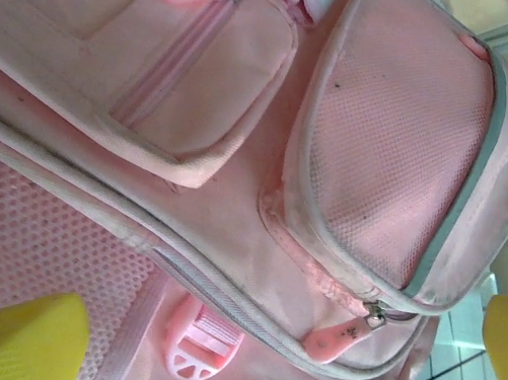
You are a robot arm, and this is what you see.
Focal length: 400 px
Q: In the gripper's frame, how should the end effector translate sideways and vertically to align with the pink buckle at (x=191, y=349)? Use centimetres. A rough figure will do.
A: 4 centimetres left, 7 centimetres down
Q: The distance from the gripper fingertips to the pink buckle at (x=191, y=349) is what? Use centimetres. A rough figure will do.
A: approx. 9 centimetres
